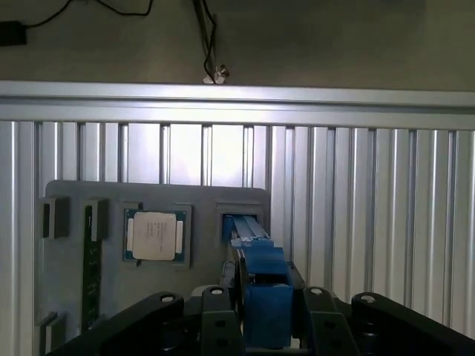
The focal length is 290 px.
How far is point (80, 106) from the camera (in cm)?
27.3
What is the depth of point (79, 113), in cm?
27.3
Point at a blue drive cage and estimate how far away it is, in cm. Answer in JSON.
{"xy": [266, 282], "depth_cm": 11.7}
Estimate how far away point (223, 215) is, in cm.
25.7
